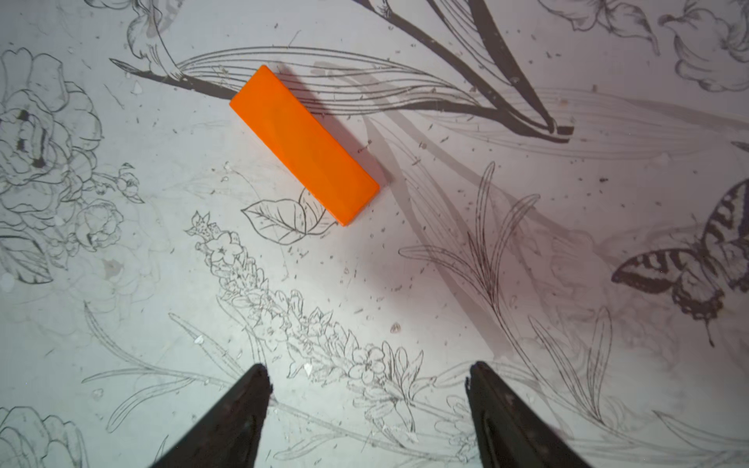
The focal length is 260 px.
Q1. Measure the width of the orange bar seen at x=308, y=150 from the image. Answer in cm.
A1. About 2.8 centimetres, judging by the image.

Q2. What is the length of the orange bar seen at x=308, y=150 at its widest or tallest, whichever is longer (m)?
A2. Roughly 0.089 metres.

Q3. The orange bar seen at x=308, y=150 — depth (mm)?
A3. Approximately 141 millimetres.

